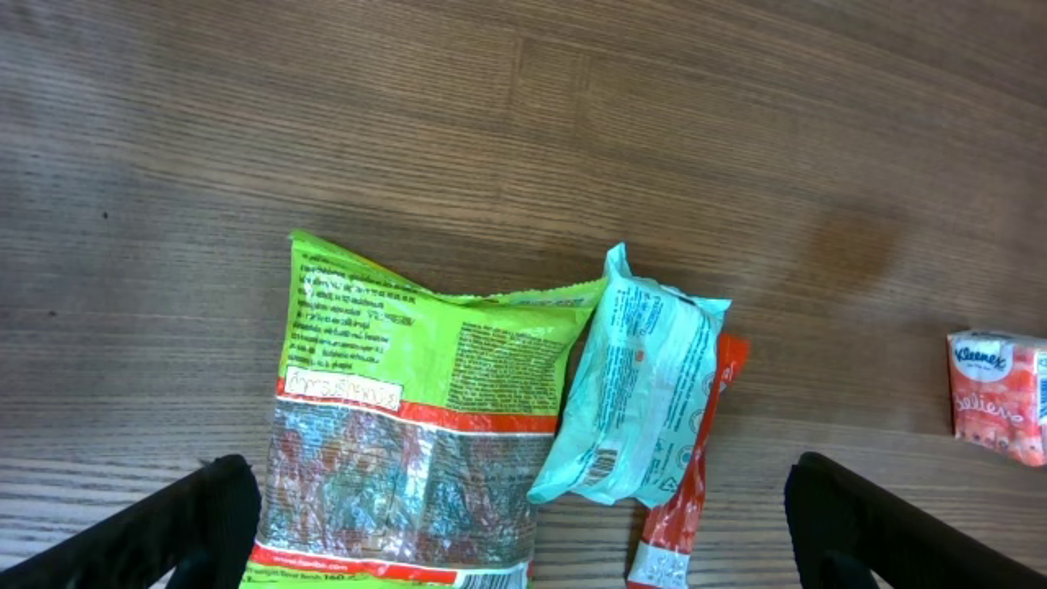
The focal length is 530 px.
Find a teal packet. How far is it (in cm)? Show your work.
Location: (619, 457)
Edges: (600, 502), (671, 287)
Apparent size = √((671 − 600)² + (502 − 287)²) = 226 px
Actual size ≈ 11.0 cm
Distance from the camera = focal length × actual size ÷ apparent size = 530 × 11.0 ÷ 226 = 25.8 cm
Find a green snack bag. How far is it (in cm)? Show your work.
Location: (419, 383)
Edges: (276, 410), (547, 453)
Apparent size = √((547 − 276)² + (453 − 410)²) = 274 px
Actual size ≈ 12.2 cm
Distance from the camera = focal length × actual size ÷ apparent size = 530 × 12.2 ÷ 274 = 23.6 cm
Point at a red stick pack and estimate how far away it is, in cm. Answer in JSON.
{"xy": [671, 529], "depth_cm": 28.3}
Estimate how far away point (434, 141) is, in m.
0.255
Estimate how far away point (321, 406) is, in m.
0.229
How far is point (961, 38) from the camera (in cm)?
34.1
